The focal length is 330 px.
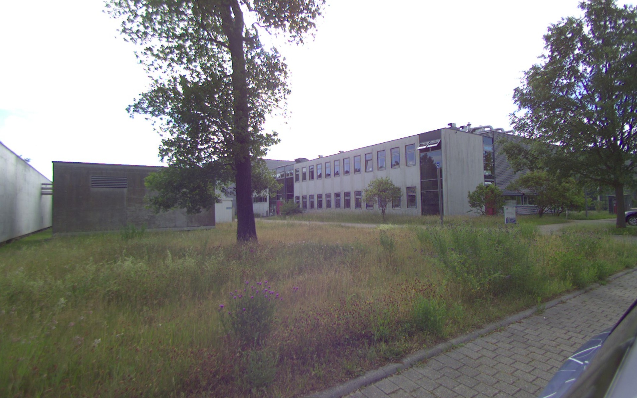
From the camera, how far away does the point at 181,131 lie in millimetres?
11338

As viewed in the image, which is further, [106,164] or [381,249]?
[106,164]

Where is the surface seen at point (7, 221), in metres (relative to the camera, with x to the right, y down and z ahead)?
(-15.10, 1.24, 16.21)

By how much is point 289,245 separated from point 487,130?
102ft

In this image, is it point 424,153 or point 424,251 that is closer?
point 424,251

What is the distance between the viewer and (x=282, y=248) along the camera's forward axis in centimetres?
837

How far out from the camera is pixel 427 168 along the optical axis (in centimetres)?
3126

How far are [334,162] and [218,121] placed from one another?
3237 centimetres

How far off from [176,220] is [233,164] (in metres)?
12.0

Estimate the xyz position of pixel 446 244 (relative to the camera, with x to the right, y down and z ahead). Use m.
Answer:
(2.29, 0.82, 5.69)

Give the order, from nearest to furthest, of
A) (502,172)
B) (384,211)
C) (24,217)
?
1. (24,217)
2. (384,211)
3. (502,172)

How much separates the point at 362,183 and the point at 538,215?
16.9 meters

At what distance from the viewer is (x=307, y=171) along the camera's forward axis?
153 feet

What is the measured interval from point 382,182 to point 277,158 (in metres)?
46.7

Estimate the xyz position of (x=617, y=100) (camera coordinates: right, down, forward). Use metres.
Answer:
(15.21, -4.54, 16.49)

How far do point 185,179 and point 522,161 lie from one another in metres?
18.5

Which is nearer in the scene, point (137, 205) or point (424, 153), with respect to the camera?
point (137, 205)

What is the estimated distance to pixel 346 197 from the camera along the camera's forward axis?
39671mm

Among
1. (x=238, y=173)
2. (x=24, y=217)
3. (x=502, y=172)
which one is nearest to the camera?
(x=238, y=173)

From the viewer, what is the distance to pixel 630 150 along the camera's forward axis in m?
15.3

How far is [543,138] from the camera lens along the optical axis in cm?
1544

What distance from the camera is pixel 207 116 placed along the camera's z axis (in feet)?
29.8

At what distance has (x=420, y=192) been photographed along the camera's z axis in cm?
3076
